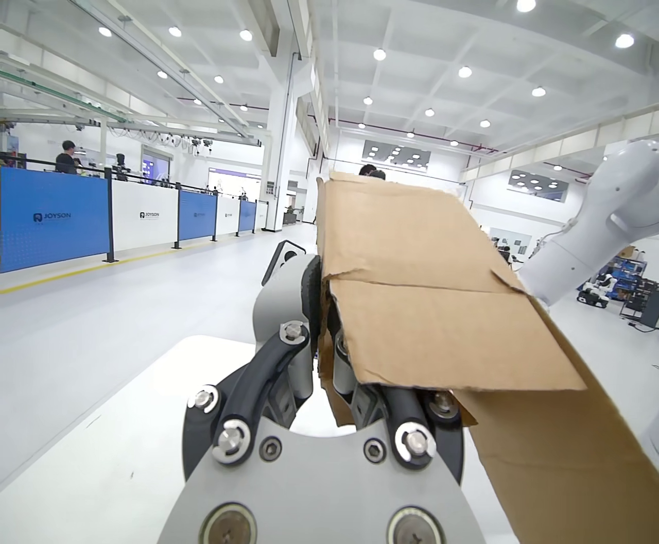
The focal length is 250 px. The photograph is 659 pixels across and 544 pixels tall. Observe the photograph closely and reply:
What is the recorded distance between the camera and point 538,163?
8635 mm

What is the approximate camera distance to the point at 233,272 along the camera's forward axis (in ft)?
11.91

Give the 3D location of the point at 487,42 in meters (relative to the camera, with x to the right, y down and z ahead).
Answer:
(4.374, -6.187, 5.853)

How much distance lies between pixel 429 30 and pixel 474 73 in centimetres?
198.6

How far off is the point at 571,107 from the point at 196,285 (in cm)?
1144.3

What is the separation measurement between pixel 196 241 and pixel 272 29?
646.3 cm

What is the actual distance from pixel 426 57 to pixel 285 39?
426.7 cm

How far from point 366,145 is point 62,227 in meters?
10.74

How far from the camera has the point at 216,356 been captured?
2.184ft

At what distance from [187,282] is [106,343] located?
4.612 feet

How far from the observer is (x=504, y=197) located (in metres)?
9.46

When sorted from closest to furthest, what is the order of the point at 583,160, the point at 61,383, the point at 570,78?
the point at 61,383
the point at 570,78
the point at 583,160

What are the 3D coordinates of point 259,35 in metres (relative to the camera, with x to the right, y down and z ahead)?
(-1.580, -6.276, 5.993)

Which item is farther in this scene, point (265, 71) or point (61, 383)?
point (265, 71)

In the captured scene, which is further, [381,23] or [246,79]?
[246,79]

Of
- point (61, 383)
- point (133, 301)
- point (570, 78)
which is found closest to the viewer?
point (61, 383)

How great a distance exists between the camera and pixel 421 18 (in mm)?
5854

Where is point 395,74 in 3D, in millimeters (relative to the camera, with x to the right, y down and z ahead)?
(2502, -6854, 7966)

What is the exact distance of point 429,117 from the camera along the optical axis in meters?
9.37

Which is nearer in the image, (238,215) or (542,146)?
(238,215)

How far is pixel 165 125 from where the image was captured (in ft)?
24.64

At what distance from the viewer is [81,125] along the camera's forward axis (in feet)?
22.15

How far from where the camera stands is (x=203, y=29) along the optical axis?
229.90 inches
